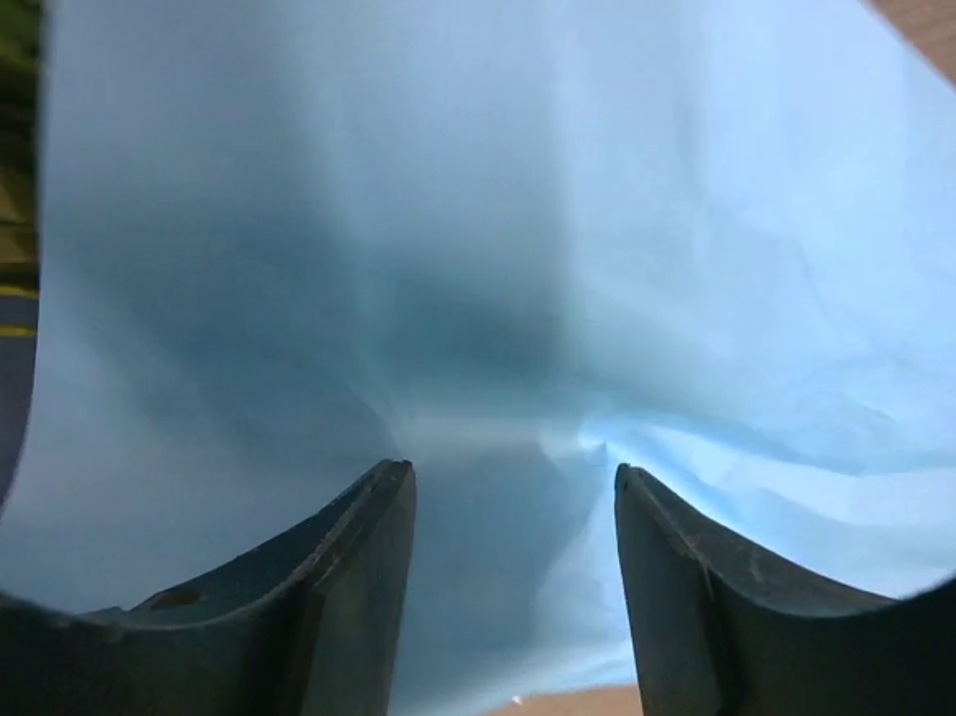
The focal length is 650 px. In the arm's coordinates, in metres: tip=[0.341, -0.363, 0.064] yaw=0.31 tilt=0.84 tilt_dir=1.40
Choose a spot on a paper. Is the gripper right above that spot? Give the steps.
Paper: pixel (516, 247)
Where the gripper would land: (448, 441)
Gap right in the picture ≈ 0.021 m
Gap up in the picture ≈ 0.055 m
Picture right, in the arm's axes = (cos(yaw), sin(yaw)) = (cos(0.31), sin(0.31)) = (0.952, 0.305)
Picture up, in the arm's axes = (-sin(yaw), cos(yaw)) = (-0.305, 0.952)
Move = gap right × picture right + gap up × picture up = 0.021 × (0.952, 0.305) + 0.055 × (-0.305, 0.952) = (0.003, 0.059) m
Target = tip + move = (0.341, -0.363) + (0.003, 0.059) = (0.344, -0.304) m
Distance to move = √(0.003² + 0.059²) = 0.059 m
Lined up (within 0.02 m)? 0.059 ≥ 0.02, so no
